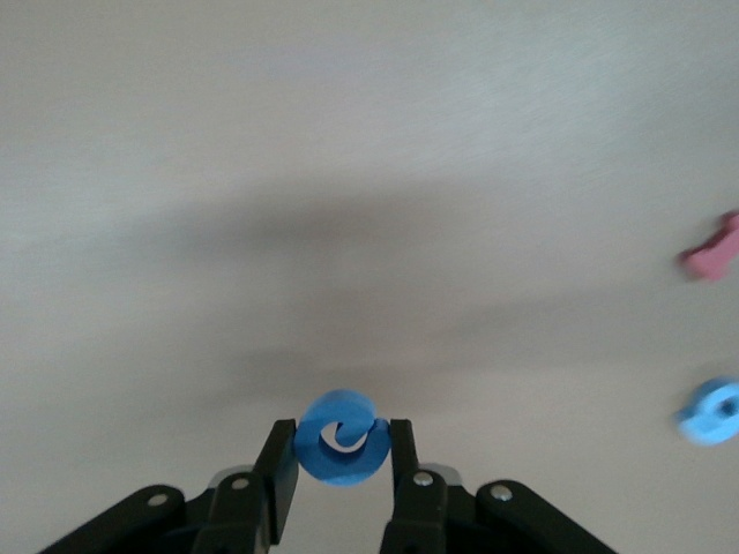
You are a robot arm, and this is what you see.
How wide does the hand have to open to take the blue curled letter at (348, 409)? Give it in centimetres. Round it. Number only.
3

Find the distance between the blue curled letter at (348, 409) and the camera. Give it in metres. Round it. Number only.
0.15

